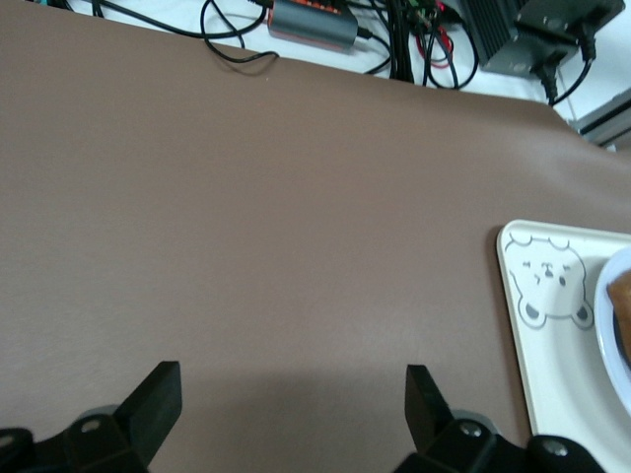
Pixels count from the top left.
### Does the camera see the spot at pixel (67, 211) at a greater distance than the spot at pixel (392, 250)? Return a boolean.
False

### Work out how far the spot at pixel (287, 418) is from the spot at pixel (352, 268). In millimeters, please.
Best guess: 131 mm.

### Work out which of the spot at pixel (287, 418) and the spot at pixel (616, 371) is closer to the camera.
Going with the spot at pixel (287, 418).

